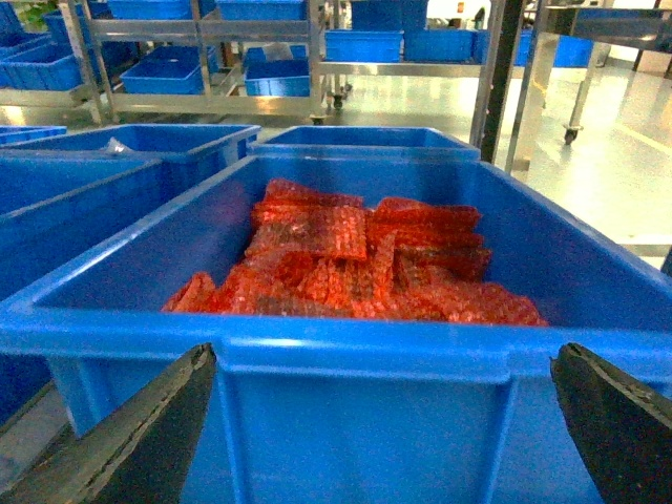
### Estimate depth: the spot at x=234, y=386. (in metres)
0.195 metres

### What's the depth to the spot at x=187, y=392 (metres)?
0.083 metres

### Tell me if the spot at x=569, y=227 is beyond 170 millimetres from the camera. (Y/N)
Y

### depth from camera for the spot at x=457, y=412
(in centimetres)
19.7 centimetres

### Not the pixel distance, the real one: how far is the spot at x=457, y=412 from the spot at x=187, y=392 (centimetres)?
14.9 centimetres

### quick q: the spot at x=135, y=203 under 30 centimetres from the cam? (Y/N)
N

